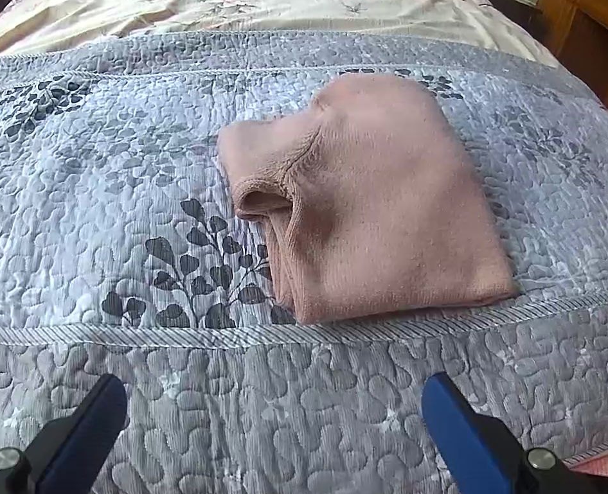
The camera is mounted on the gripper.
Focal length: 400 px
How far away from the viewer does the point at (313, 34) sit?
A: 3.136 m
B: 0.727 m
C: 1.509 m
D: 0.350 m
B
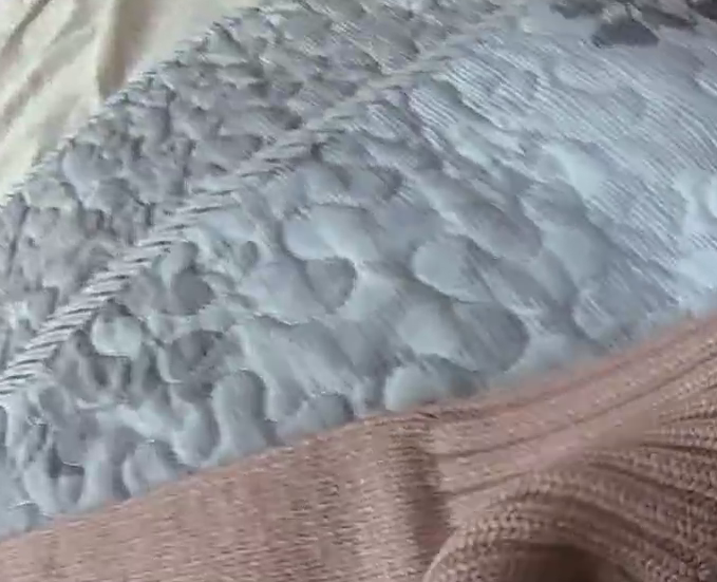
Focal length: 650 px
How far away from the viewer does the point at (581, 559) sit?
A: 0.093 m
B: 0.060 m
A
